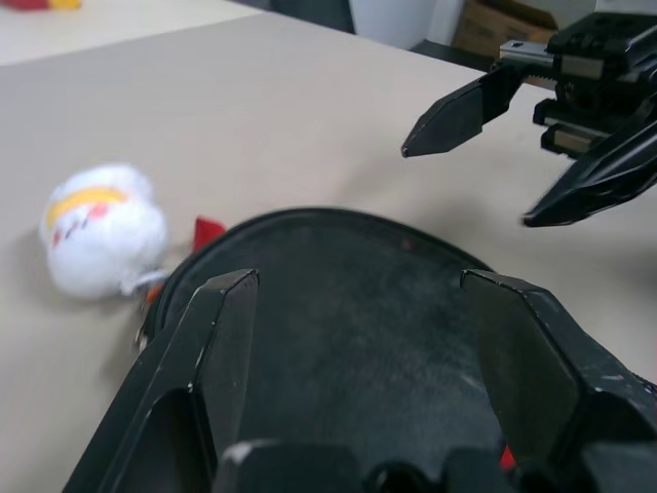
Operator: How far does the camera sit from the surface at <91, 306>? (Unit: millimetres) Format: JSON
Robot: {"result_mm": 184}
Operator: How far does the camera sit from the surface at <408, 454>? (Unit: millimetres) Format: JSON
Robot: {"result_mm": 147}
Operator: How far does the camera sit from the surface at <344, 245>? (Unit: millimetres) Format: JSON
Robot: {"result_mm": 233}
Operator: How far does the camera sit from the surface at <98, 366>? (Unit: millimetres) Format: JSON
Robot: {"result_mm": 162}
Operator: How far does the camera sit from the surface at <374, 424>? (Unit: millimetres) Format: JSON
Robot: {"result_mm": 154}
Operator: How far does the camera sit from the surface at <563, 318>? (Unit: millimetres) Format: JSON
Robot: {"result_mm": 71}
